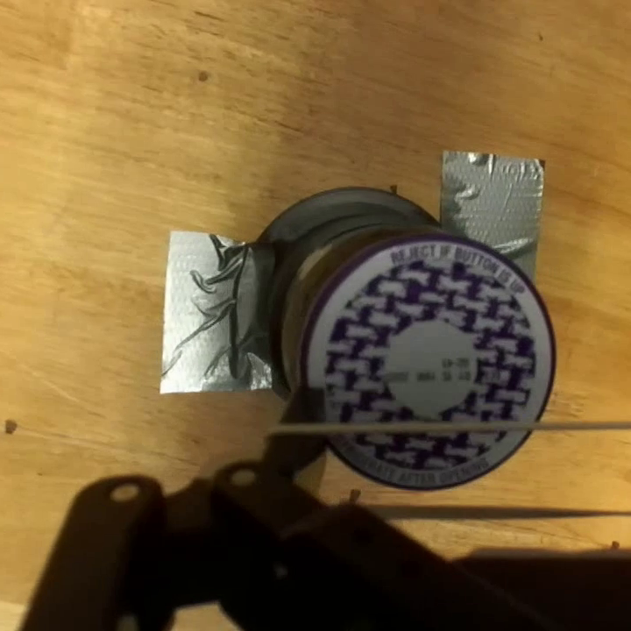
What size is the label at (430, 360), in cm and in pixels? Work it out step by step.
Actual span: about 6.4 cm
Edge pixels: (386, 243), (475, 477)
Span in the image = sqrt((475 - 386)^2 + (477 - 243)^2) = 250 px
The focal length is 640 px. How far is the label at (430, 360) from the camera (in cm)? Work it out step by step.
Distance from the camera = focal length * actual span / span in the image = 640 * 6.4 / 250 = 16.4 cm
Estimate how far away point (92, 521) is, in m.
0.099
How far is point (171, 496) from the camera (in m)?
0.110
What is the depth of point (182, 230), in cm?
27.4
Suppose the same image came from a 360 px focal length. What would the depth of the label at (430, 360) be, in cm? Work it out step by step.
Distance from the camera = focal length * actual span / span in the image = 360 * 6.4 / 250 = 9.2 cm
